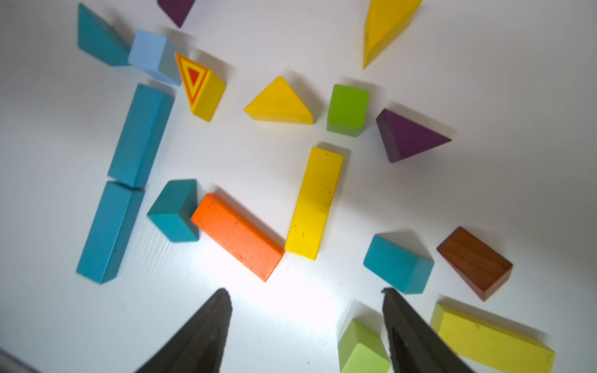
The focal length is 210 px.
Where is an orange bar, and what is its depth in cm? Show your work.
Pixel: (237, 235)
Edges: (199, 205), (276, 266)
Size in pixels = √((276 - 199)² + (266 - 205)²) = 98 px
Real size ≈ 9.0 cm
Depth = focal length × real size / size in pixels = 210 × 9.0 / 98 = 19.3 cm
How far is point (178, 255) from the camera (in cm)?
21.1
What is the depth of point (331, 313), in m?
0.20
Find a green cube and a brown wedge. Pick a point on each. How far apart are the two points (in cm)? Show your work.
Green cube: at (347, 109), depth ≈ 17.4 cm
Brown wedge: at (474, 263), depth ≈ 17.3 cm
Difference in the image plane ≈ 15.9 cm
Depth difference = 17.4 - 17.3 = 0.1 cm
Straight-line distance = √(difference in the image plane² + depth difference²) = √(15.9² + 0.1²) = 15.9 cm
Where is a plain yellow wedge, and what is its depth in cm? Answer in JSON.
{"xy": [279, 103], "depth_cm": 17.8}
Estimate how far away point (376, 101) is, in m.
0.20
